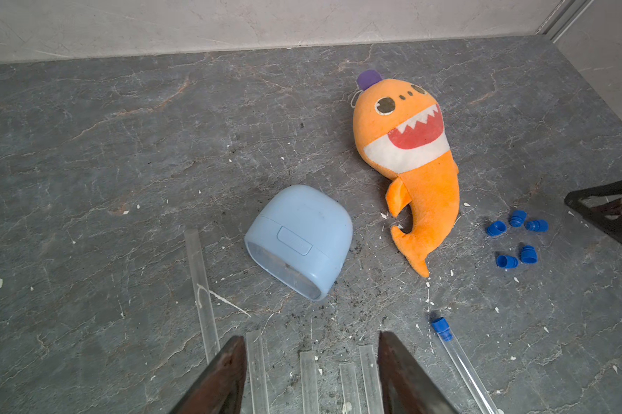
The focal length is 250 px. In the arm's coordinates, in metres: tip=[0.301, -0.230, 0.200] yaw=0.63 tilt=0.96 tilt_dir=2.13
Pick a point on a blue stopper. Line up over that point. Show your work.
Blue stopper: at (497, 227)
Where the gripper would land: (293, 349)
Error right in the image ≈ 0.264 m
Error up in the image ≈ 0.133 m
Image right, in the arm's axes = (cos(yaw), sin(yaw)) = (cos(0.63), sin(0.63)) = (0.808, 0.589)
Image up, in the arm's axes = (-sin(yaw), cos(yaw)) = (-0.589, 0.808)
Move = error right × image right + error up × image up = 0.264 × (0.808, 0.589) + 0.133 × (-0.589, 0.808) = (0.135, 0.263) m
Target = tip + move = (0.301, -0.230) + (0.135, 0.263) = (0.436, 0.033) m
Length of the move = √(0.135² + 0.263²) = 0.296 m
Lined up before moving (within 0.02 m)? 0.296 ≥ 0.02, so no
